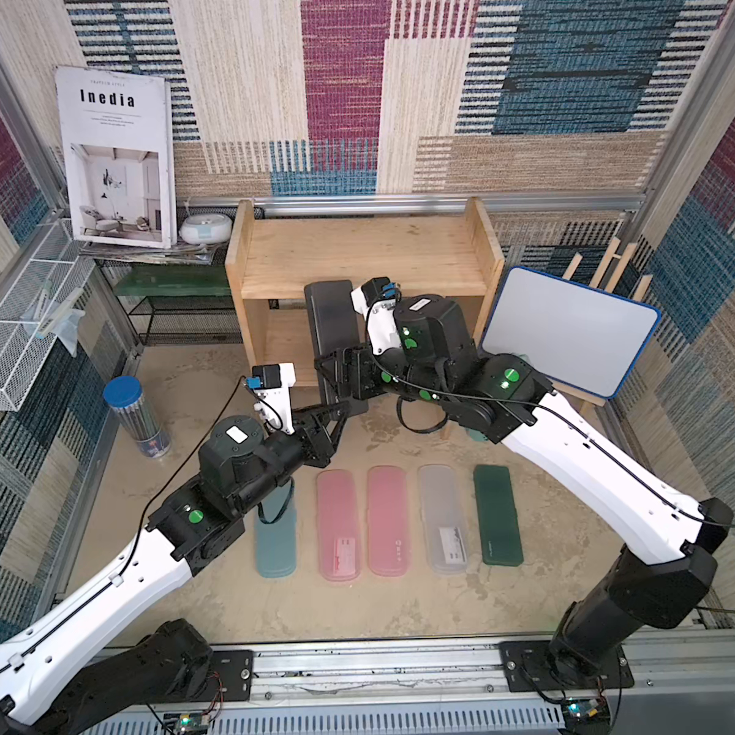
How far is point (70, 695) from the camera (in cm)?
48.9
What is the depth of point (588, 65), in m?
0.784
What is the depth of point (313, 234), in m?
0.791
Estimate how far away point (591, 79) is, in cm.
80.3
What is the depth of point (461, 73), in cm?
78.8
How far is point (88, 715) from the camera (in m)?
0.496
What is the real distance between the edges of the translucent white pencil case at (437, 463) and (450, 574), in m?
0.218
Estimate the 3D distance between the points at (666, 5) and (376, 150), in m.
0.491
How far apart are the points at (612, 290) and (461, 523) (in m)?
0.548
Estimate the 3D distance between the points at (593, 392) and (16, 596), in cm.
118.4
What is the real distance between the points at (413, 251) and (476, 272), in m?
0.108
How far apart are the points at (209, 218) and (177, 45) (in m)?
0.286
